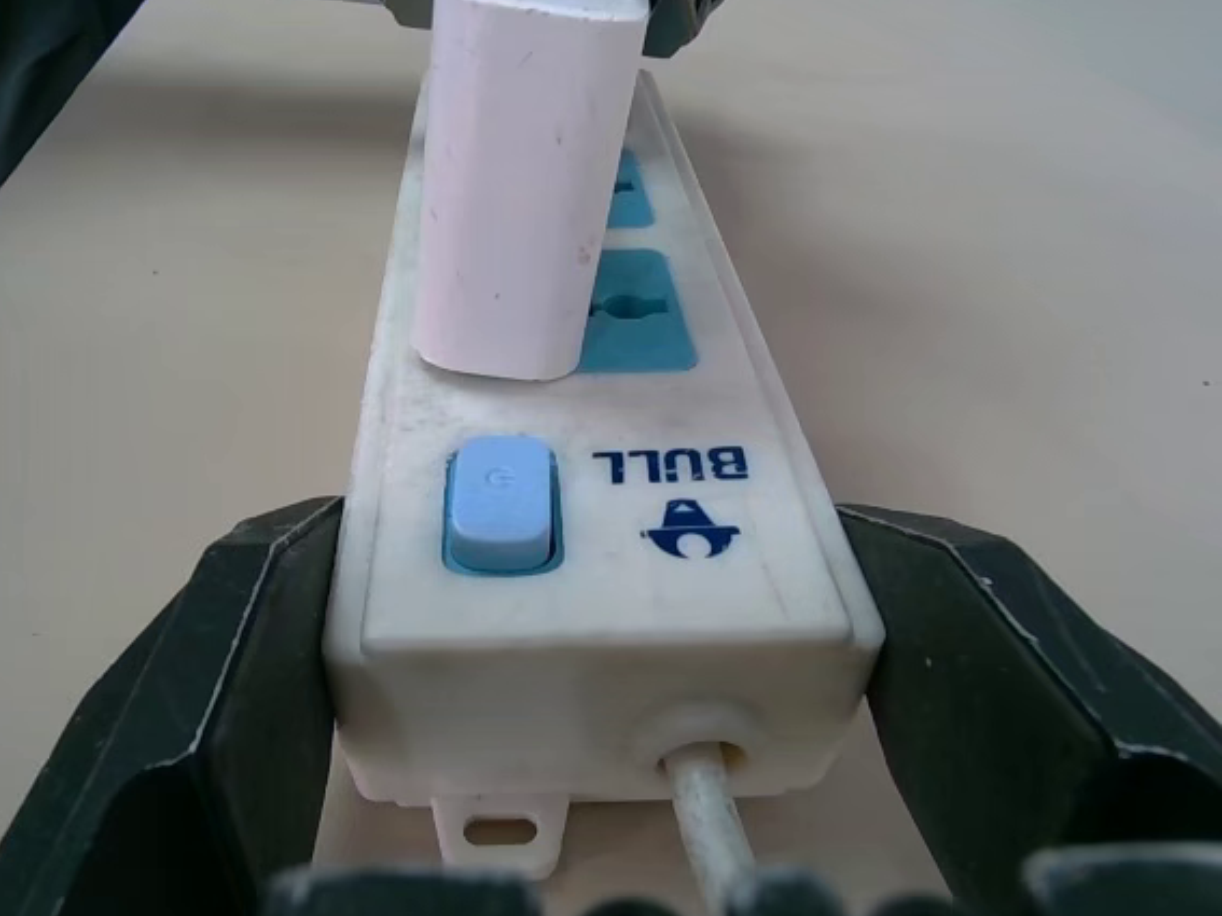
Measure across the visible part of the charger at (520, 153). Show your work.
Physical span ~ 2.1 cm
Endpoints: (424, 144), (619, 163)
Apparent span = sqrt((619 - 424)**2 + (163 - 144)**2) = 196 px
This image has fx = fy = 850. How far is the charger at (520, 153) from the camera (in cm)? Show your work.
Depth = focal length * physical span / apparent span = 850 * 2.1 / 196 = 9.1 cm
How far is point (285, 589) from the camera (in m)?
0.077
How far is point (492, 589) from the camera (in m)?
0.085
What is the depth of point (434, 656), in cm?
8.0
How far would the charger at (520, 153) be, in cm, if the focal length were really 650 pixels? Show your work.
Depth = focal length * physical span / apparent span = 650 * 2.1 / 196 = 7.0 cm
